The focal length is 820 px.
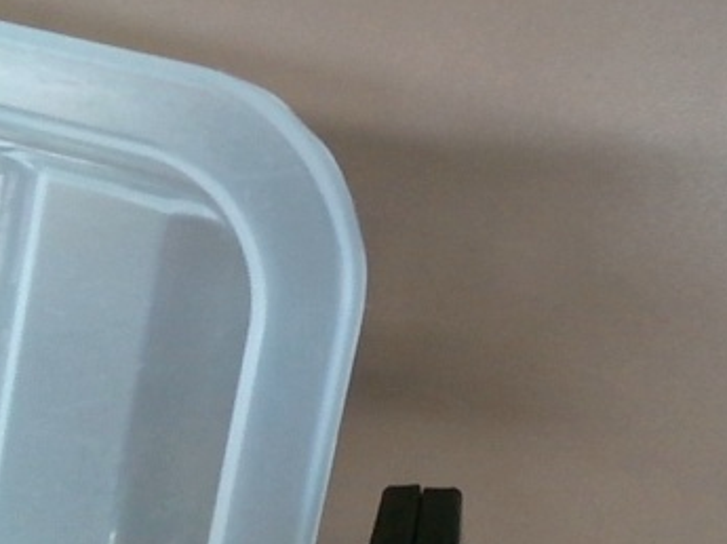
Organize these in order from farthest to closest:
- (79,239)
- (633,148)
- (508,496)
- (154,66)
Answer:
(79,239), (508,496), (633,148), (154,66)

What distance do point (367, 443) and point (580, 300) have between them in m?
0.098

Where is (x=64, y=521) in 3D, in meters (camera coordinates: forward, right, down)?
(0.345, -0.117, 0.099)

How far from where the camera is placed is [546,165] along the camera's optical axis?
11.22 inches

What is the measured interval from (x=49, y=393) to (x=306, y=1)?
182 mm

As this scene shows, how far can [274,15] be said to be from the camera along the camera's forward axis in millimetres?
309

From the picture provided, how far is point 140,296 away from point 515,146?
0.152 meters

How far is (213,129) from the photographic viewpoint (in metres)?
0.160

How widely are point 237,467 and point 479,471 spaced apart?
145 mm

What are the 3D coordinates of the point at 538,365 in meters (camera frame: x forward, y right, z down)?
(0.294, 0.064, 0.034)

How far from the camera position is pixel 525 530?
30.1 centimetres

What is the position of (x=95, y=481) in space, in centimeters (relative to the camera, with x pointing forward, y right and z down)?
(34.0, -10.3, 8.2)

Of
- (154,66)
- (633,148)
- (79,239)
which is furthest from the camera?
(79,239)

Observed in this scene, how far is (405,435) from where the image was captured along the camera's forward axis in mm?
312

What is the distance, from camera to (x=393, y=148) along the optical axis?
0.301 metres

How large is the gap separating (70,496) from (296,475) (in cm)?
19.7

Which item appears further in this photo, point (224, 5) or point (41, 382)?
point (41, 382)

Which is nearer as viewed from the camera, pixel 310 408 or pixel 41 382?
pixel 310 408

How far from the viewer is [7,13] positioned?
0.342 m

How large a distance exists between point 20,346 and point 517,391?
0.638 feet

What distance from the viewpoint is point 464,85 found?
29.1 centimetres

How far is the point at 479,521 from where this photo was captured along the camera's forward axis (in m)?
0.306

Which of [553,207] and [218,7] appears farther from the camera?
[218,7]
